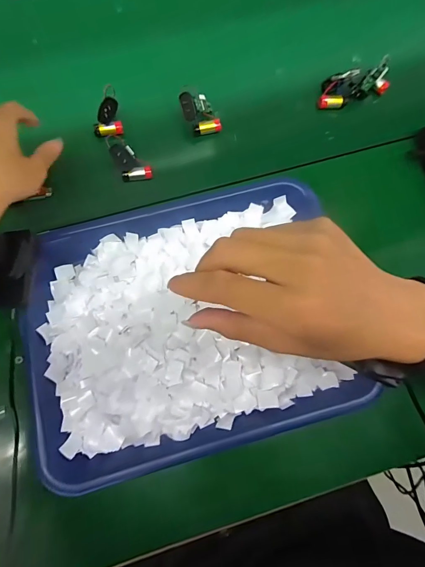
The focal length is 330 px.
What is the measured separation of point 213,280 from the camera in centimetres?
17.9

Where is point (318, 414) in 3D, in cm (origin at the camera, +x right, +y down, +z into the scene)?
(9.9, 12.2, 33.0)

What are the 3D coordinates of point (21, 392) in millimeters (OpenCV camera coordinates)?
(-175, 98, 306)

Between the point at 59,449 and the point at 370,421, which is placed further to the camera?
the point at 370,421

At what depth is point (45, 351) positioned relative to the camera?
332mm

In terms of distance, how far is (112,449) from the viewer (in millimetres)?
323

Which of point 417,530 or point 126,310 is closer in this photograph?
point 126,310

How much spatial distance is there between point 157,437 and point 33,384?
0.413 ft

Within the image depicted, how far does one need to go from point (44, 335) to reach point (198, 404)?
0.556 ft

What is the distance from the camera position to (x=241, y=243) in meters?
0.186

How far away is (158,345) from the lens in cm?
34.6

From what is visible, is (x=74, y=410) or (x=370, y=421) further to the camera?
(x=370, y=421)

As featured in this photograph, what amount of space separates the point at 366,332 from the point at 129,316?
23.8cm

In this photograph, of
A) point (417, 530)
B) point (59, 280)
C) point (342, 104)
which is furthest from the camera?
point (417, 530)

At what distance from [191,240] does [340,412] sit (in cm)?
22.9

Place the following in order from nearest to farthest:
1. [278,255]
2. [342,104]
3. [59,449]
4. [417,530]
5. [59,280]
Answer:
[278,255], [59,449], [59,280], [342,104], [417,530]

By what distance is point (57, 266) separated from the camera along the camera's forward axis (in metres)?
0.372

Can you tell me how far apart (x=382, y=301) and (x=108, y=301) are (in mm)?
261

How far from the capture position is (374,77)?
424mm

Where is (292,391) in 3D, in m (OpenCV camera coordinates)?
(0.077, 0.103, 0.337)

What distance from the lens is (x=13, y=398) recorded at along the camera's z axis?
0.301m

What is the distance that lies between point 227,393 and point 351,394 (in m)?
0.120

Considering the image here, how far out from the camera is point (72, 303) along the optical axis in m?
0.352
